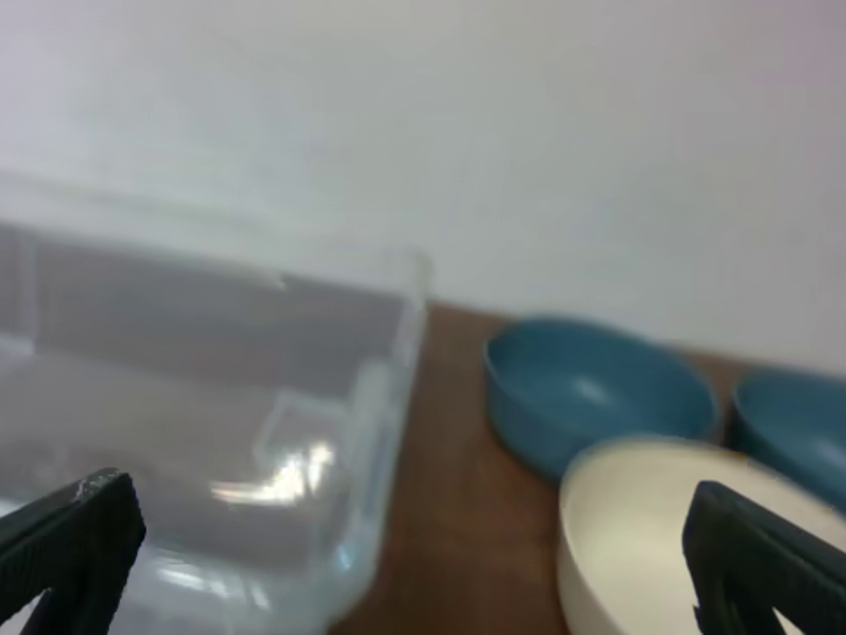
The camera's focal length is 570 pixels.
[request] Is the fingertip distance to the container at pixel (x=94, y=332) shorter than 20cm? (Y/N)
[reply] N.
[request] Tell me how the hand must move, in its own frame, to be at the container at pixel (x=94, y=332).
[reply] 23.0cm left, 11.4cm down, 30.2cm forward.
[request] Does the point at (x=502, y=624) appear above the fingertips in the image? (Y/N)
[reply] N.
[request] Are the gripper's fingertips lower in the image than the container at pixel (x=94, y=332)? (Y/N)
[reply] Y.
